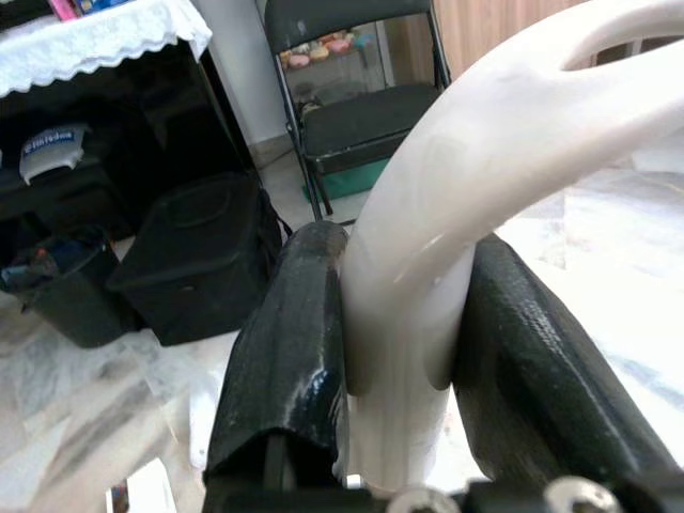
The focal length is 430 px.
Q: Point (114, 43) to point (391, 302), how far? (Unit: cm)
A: 122.0
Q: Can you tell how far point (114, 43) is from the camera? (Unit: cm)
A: 102.2
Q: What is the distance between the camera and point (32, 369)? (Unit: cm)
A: 113.8
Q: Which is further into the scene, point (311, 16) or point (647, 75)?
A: point (311, 16)
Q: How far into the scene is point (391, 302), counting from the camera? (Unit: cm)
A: 6.2
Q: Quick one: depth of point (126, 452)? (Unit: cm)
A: 89.7
